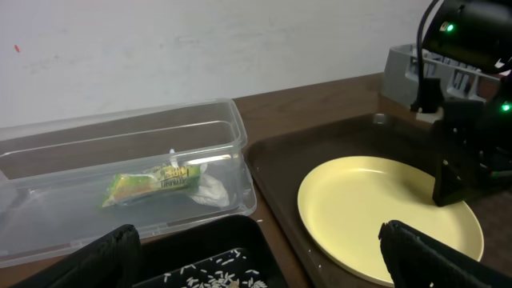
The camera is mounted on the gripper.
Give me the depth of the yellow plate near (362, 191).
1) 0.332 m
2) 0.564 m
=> 1
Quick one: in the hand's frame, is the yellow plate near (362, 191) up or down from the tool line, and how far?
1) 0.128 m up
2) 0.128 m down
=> 2
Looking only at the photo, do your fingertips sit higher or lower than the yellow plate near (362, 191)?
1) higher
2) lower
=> 2
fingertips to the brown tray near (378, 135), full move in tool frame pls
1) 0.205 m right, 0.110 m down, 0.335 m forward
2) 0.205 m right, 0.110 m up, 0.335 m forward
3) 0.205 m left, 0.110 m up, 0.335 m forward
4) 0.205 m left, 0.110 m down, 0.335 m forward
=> 1
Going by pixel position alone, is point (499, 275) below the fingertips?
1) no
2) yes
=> 2
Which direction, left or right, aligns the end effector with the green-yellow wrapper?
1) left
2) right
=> 1
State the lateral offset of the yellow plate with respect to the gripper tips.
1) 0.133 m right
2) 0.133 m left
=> 1
